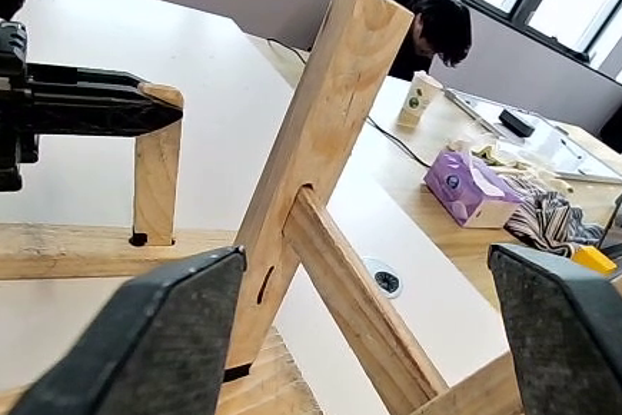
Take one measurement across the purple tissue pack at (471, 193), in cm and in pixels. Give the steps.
Real size ~ 14.4 cm
Edges: (434, 161), (504, 222)
Apparent size = sqrt((504 - 434)**2 + (222 - 161)**2) = 93 px
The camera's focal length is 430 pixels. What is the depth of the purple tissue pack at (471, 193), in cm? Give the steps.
Depth = focal length * real size / apparent size = 430 * 14.4 / 93 = 66.6 cm
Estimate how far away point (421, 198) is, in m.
0.66
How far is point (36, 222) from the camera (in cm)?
31.2
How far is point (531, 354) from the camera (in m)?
0.08
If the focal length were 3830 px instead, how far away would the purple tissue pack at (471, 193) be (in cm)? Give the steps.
Depth = focal length * real size / apparent size = 3830 * 14.4 / 93 = 593.0 cm
